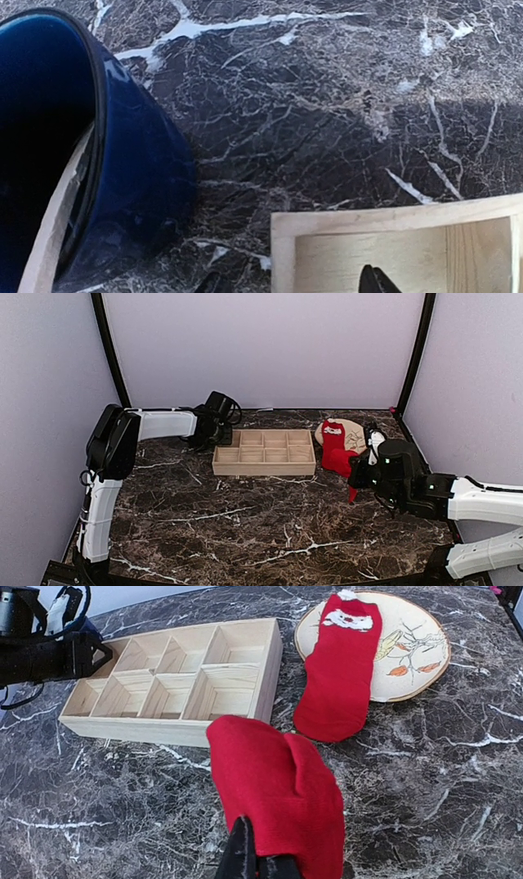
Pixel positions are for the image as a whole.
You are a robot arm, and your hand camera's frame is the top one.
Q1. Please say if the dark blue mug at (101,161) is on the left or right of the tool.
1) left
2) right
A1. 1)

